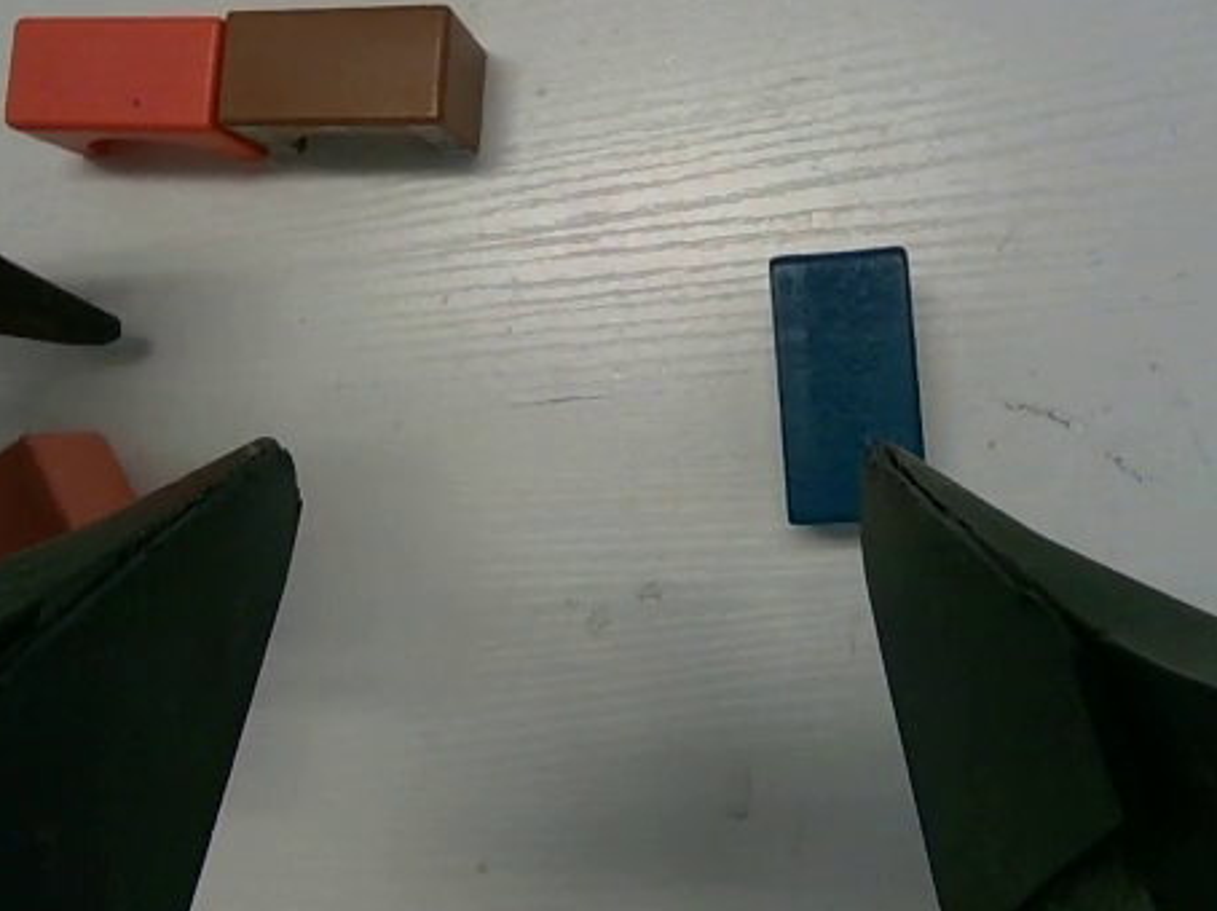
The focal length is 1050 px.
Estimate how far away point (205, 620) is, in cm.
11.8
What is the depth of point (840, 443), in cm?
22.8
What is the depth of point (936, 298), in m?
0.253
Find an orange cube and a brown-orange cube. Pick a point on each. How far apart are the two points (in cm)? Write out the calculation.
Orange cube: at (97, 84), depth ≈ 26.6 cm
Brown-orange cube: at (49, 483), depth ≈ 26.0 cm
Difference across the image ≈ 10.2 cm
Depth difference = 26.6 − 26.0 = 0.6 cm
Total distance = √(difference across the image² + depth difference²) = √(10.2² + 0.6²) = 10.2 cm
